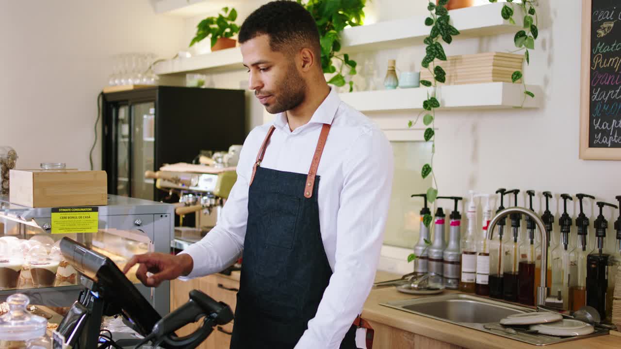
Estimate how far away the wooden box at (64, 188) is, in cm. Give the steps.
Opposite edges: (9, 188), (107, 188)
True size ~ 30.2 cm
Size in the image = 107 - 9 = 98 px
Focal length ~ 640 px
Distance = focal length * true size / size in the image = 640 * 30.2 / 98 = 197.2 cm
